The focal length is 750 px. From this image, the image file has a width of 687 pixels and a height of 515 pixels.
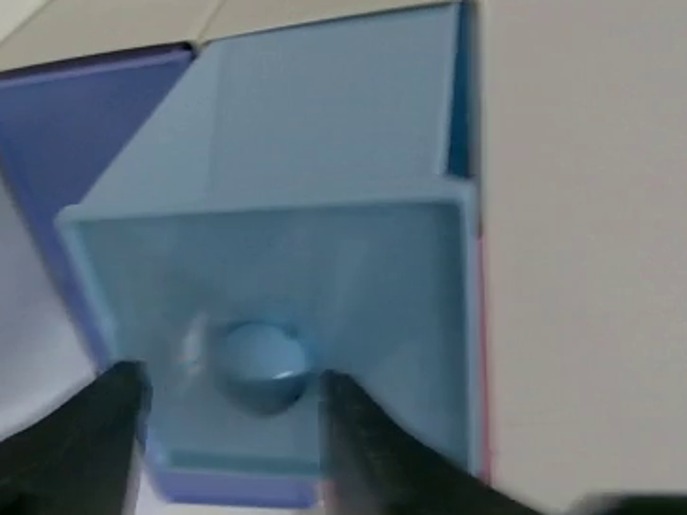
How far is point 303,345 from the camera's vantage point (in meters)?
0.147

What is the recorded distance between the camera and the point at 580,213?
61.7cm

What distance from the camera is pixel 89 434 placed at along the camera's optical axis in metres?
0.100

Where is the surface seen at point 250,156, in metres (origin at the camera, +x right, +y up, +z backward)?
(-0.018, 0.020, -0.147)

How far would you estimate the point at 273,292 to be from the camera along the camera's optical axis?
140 millimetres

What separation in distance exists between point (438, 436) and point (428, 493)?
0.072m

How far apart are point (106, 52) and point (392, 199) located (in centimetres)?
13.1

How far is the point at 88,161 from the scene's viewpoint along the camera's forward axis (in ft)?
0.787

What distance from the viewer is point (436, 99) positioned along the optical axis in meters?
0.158

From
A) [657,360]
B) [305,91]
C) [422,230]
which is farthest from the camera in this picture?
[657,360]

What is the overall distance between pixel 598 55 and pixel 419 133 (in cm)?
51.7

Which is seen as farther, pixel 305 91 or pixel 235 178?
pixel 305 91

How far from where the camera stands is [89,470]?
9.9 cm

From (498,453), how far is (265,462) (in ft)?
1.657

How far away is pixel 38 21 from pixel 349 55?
0.144 m

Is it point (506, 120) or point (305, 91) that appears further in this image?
point (506, 120)

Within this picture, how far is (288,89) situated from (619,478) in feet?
1.781

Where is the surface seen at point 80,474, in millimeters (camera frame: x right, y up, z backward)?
(-35, -28, -93)

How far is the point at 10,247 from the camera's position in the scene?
0.819 ft

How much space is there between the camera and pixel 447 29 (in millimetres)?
189

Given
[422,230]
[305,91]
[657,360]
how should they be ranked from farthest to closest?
[657,360] > [305,91] > [422,230]

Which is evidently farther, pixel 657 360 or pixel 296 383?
pixel 657 360

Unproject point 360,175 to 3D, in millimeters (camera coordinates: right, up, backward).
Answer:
(3, 15, -135)
